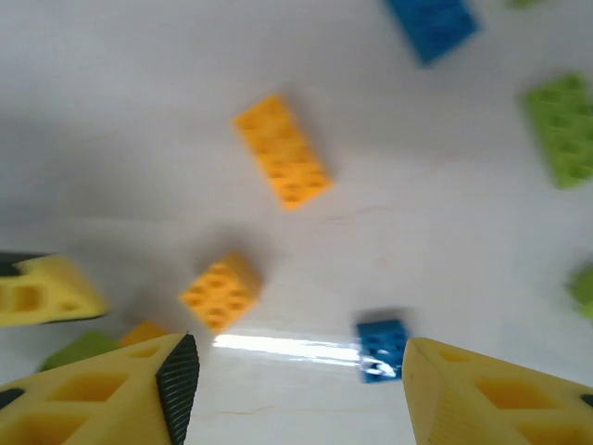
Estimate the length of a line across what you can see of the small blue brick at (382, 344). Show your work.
True size ≈ 3.6 cm
Edges: (380, 320), (387, 381)
Size in the image = √((387 - 380)² + (381 - 320)²) = 61 px
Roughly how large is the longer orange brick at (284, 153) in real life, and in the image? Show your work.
True size ≈ 6.3 cm
Edges: (254, 104), (311, 198)
Size in the image = √((311 - 254)² + (198 - 104)²) = 110 px
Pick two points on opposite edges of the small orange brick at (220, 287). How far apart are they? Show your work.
True size ≈ 3.2 cm
Edges: (205, 271), (244, 313)
Size in the image = √((244 - 205)² + (313 - 271)²) = 57 px
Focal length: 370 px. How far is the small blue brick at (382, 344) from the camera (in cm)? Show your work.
Distance = focal length × true size / size in the image = 370 × 3.6 / 61 = 21.8 cm
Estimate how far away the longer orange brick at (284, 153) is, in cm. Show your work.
Distance = focal length × true size / size in the image = 370 × 6.3 / 110 = 21.2 cm
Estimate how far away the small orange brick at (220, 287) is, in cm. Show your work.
Distance = focal length × true size / size in the image = 370 × 3.2 / 57 = 20.8 cm
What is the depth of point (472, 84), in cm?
22.2
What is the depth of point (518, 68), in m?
0.220
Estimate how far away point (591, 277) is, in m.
0.218
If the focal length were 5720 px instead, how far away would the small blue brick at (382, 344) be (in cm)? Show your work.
Distance = focal length × true size / size in the image = 5720 × 3.6 / 61 = 337.6 cm
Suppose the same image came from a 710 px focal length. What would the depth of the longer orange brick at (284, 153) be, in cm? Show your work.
Distance = focal length × true size / size in the image = 710 × 6.3 / 110 = 40.7 cm
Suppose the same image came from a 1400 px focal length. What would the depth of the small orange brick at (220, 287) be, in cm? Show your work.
Distance = focal length × true size / size in the image = 1400 × 3.2 / 57 = 78.6 cm
